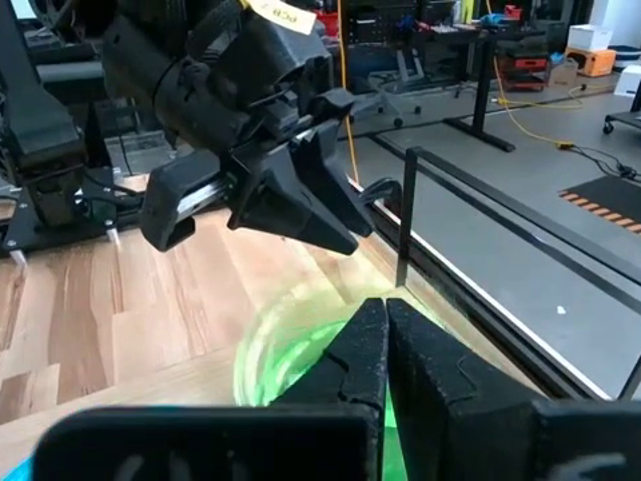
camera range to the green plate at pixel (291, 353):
0.3 meters
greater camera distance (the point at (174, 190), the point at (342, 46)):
the point at (342, 46)
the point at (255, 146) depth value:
0.3 meters
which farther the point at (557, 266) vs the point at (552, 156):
the point at (552, 156)
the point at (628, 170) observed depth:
2.6 meters
